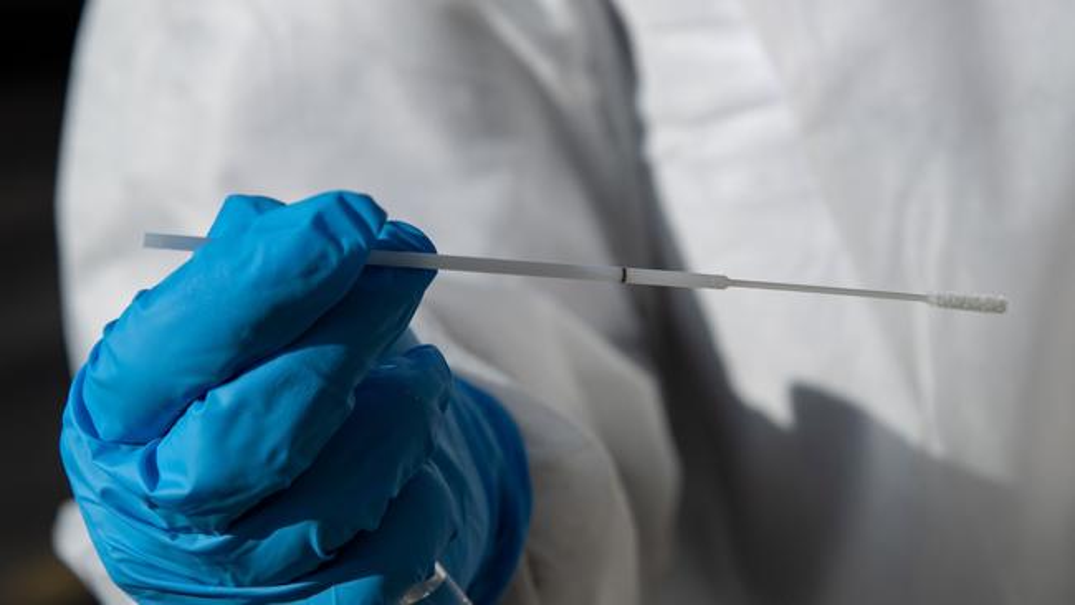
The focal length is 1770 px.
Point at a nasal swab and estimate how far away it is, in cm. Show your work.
Position in the image: (619, 273)
Opposite edges: (149, 240), (1003, 306)
Span in the image = sqrt((1003 - 149)^2 + (306 - 240)^2) = 857 px
True span ≈ 14.6 cm
Depth = focal length * true span / span in the image = 1770 * 14.6 / 857 = 30.2 cm
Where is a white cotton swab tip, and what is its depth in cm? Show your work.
Position in the image: (968, 301)
Opposite edges: (926, 300), (1006, 304)
Span in the image = sqrt((1006 - 926)^2 + (304 - 300)^2) = 80 px
True span ≈ 1.4 cm
Depth = focal length * true span / span in the image = 1770 * 1.4 / 80 = 31.0 cm
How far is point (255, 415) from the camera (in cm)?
29.1
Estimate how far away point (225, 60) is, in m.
0.41
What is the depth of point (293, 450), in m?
0.29
